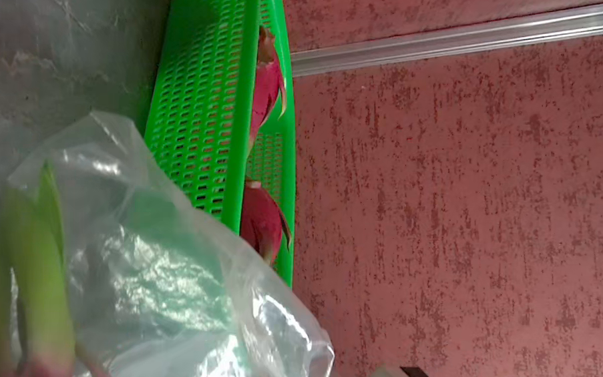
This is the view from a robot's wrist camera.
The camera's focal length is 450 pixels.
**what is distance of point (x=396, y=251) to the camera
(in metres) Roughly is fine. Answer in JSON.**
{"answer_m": 0.85}

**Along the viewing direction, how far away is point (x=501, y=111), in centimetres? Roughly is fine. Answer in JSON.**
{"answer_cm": 85}

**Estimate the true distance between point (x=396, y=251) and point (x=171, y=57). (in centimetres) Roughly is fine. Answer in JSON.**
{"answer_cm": 58}

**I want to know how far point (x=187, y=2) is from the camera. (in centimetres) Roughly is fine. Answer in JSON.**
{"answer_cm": 41}

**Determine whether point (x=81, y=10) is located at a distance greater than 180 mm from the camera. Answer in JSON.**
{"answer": true}

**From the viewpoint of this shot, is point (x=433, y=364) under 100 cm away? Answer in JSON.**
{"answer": true}

